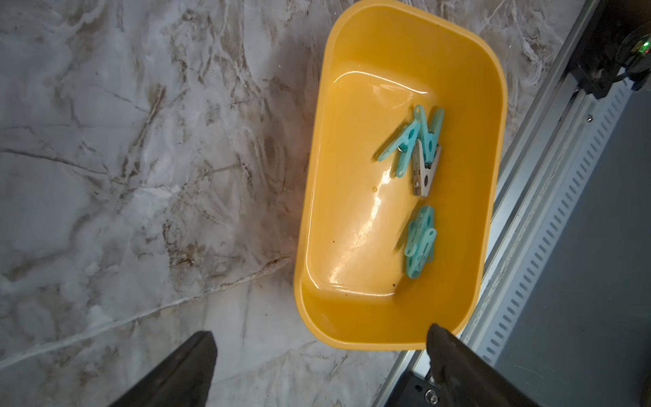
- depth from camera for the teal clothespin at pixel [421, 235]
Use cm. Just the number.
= 24.0
